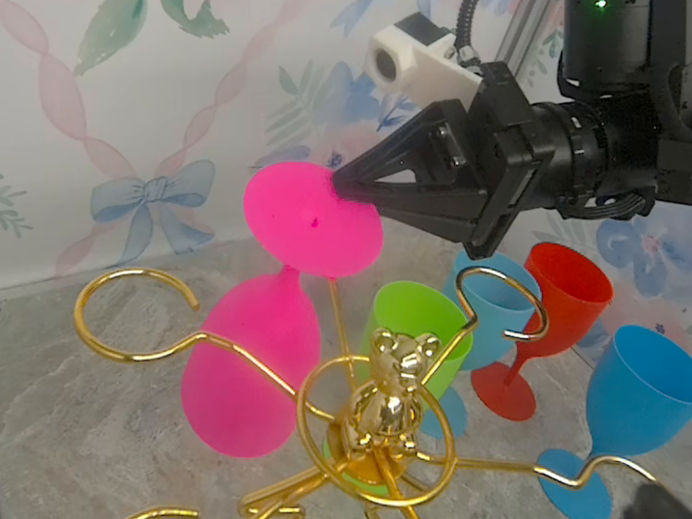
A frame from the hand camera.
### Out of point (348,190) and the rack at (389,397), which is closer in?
The rack at (389,397)

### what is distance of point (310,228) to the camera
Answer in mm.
Approximately 335 millimeters

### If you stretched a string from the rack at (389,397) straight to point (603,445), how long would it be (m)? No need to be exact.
Approximately 0.44 meters

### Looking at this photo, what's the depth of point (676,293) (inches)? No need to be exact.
Approximately 33 inches

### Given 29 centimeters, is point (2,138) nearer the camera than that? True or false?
False

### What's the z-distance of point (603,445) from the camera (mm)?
Approximately 635 millimeters

